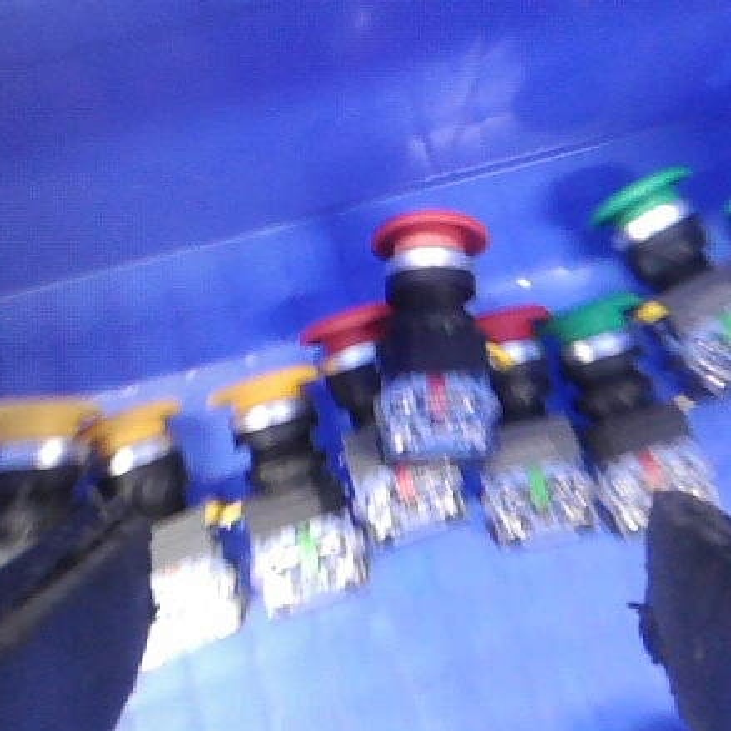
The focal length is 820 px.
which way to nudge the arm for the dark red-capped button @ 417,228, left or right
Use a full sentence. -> The dark red-capped button @ 417,228 lies to the gripper's right.
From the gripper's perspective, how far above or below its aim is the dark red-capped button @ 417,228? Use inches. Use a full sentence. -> To bring the jaws onto the dark red-capped button @ 417,228 vertically in the wrist view, the gripper should travel 0.9 inches up.
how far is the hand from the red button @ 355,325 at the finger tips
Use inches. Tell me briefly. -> Distance from the fingertips to the red button @ 355,325: 6.2 inches.
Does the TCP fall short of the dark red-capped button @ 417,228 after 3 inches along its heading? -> yep
